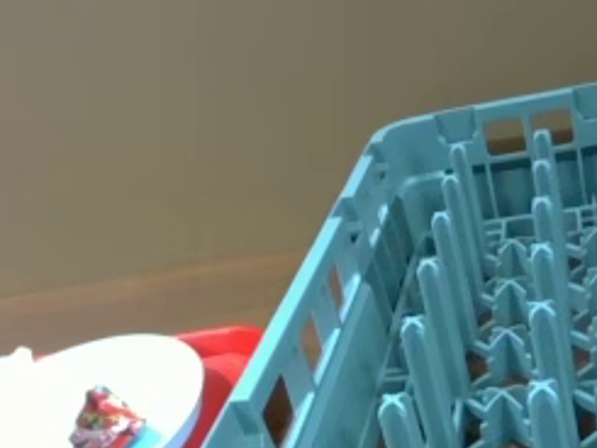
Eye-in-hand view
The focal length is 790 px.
Query: Give me the depth of pixel (x=164, y=186). Answer in meters. Roughly is fine. Tell me briefly.
Result: Maybe 0.67 metres.
Query: How far apart are pixel (x=257, y=137) and pixel (x=274, y=227) in real space, point to point? Answer in meters. Roughly is fine. Tell me briefly.
Result: Straight line: 0.08 metres.
Query: Between pixel (x=201, y=422) and pixel (x=257, y=137), which is further from where the shot was taken? Tell me briefly.
Result: Pixel (x=257, y=137).
Query: Tell me how far it is between pixel (x=201, y=422) and pixel (x=96, y=105). Answer in meters. Roughly is fine. Tell me briefly.
Result: Roughly 0.30 metres.
